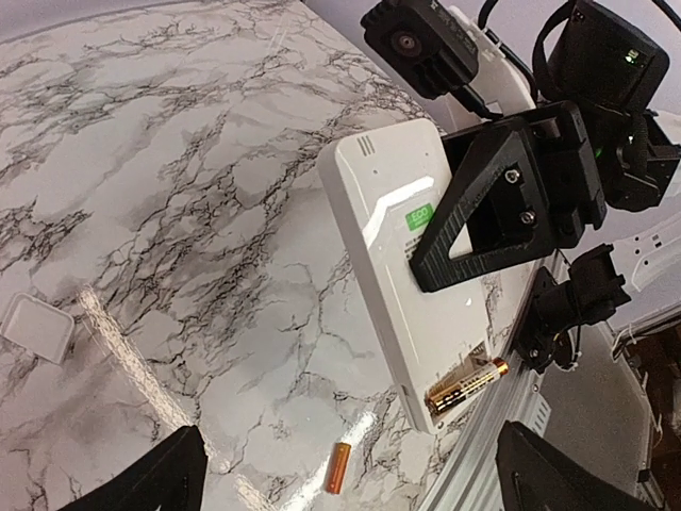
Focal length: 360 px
Q1. How far does the camera sit from the orange battery at (337, 466)? Use a full sentence.
A1. The orange battery at (337, 466) lies at roughly 0.253 m from the camera.

Q2. Taking depth into account, what's the distance between the remote at (396, 266) and the orange battery at (337, 466)? Reply in plain English.
A2. Straight-line distance, the remote at (396, 266) to the orange battery at (337, 466): 0.202 m.

Q3. I want to know how far the gold battery at (468, 384) is from the camera. Use a full sentence.
A3. The gold battery at (468, 384) appears at a camera distance of 0.157 m.

Q4. Work out whether the small white battery cover at (37, 326) or the surface at (331, 316) is the more distant one. Use a full sentence.
A4. Measured from the camera, the farther of the small white battery cover at (37, 326) and the surface at (331, 316) is the surface at (331, 316).

Q5. For this image, determine the depth of the surface at (590, 334). Use a full sentence.
A5. The surface at (590, 334) lies at roughly 0.558 m from the camera.

Q6. From where this photo was taken, how far away is the remote at (396, 266)? Use a full sentence.
A6. Looking through the camera, the remote at (396, 266) is about 0.131 m away.

Q7. The surface at (455, 38) vs the surface at (216, 408): is the first one farther from the camera? (Y/N)
A7. N

